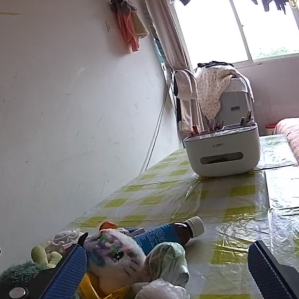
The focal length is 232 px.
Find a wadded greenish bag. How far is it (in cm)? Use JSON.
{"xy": [167, 260], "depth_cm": 23.3}
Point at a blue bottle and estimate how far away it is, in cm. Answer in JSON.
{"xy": [167, 232], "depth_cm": 32.6}
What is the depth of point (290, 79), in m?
2.263
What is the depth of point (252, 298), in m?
0.210
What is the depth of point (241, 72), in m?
2.448
